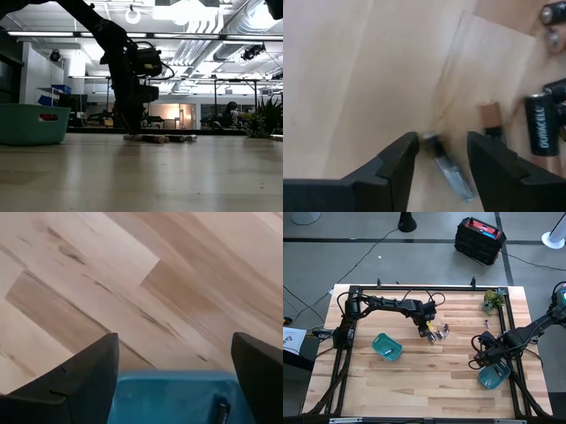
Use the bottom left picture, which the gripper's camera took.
From the jaws, how far left or right is the battery seen at x=220, y=417?
[1] right by 0.053 m
[2] left by 0.053 m
1
From the hand camera, give the battery seen at x=220, y=417's vertical offset from the gripper centerline.
[1] down by 0.139 m
[2] up by 0.139 m
1
What is the forward (approach-axis) distance from the jaw tips to the battery seen at x=220, y=417?
[1] 0.196 m
[2] 0.048 m
[3] 0.024 m
[4] 0.097 m
4
